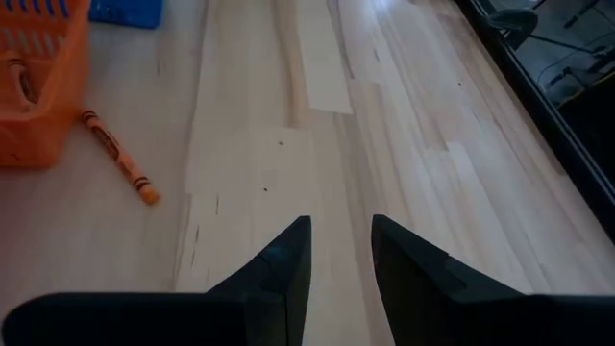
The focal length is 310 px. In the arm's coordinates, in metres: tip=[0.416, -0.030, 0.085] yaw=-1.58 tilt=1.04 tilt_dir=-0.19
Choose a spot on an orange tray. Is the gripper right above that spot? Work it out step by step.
Orange tray: at (34, 86)
Where the gripper would land: (280, 298)
Gap right in the picture ≈ -0.174 m
Gap up in the picture ≈ 0.113 m
Picture right, in the arm's axes = (cos(yaw), sin(yaw)) = (cos(-1.58), sin(-1.58)) = (-0.009, -1.000)
Picture up, in the arm's axes = (-sin(yaw), cos(yaw)) = (1.000, -0.009)
Move = gap right * picture right + gap up * picture up = -0.174 * (-0.009, -1.000) + 0.113 * (1.000, -0.009) = (0.115, 0.173) m
Goal = tip + move = (0.416, -0.030) + (0.115, 0.173) = (0.531, 0.143) m
Distance to move = sqrt(0.115^2 + 0.173^2) = 0.208 m
Lined up (within 0.02 m)? 0.208 >= 0.02, so no
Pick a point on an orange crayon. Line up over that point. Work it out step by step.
Orange crayon: at (117, 156)
Where the gripper would land: (280, 298)
Gap right in the picture ≈ -0.110 m
Gap up in the picture ≈ 0.071 m
Picture right, in the arm's axes = (cos(yaw), sin(yaw)) = (cos(-1.58), sin(-1.58)) = (-0.009, -1.000)
Picture up, in the arm's axes = (-sin(yaw), cos(yaw)) = (1.000, -0.009)
Move = gap right * picture right + gap up * picture up = -0.110 * (-0.009, -1.000) + 0.071 * (1.000, -0.009) = (0.072, 0.109) m
Goal = tip + move = (0.416, -0.030) + (0.072, 0.109) = (0.488, 0.079) m
Distance to move = sqrt(0.072^2 + 0.109^2) = 0.131 m
Lined up already (within 0.02 m)? 0.131 >= 0.02, so no
